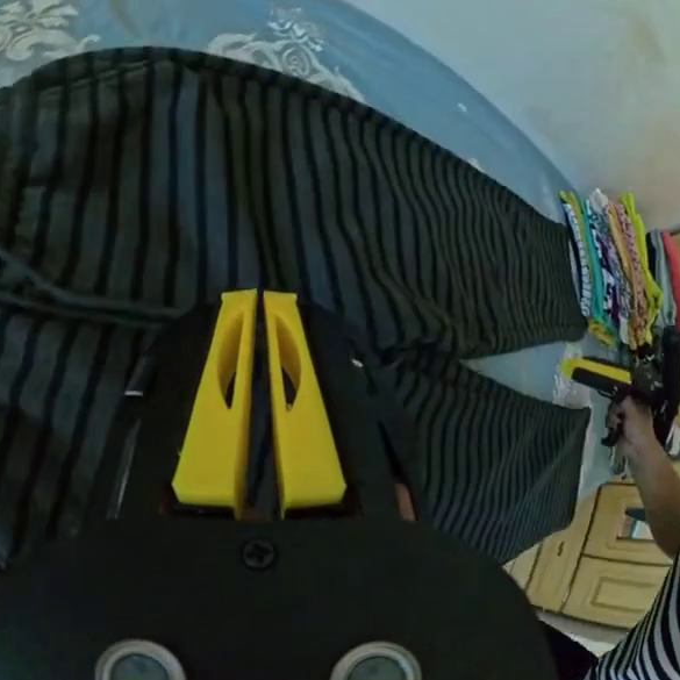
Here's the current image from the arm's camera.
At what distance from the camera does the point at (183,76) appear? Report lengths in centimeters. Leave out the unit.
18.4
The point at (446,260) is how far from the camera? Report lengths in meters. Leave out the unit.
0.373
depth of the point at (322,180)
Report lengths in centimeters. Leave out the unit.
28.0
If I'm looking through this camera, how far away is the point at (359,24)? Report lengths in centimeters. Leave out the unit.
38.4
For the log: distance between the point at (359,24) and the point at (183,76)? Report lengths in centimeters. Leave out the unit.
40.2
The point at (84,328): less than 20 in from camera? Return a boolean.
true
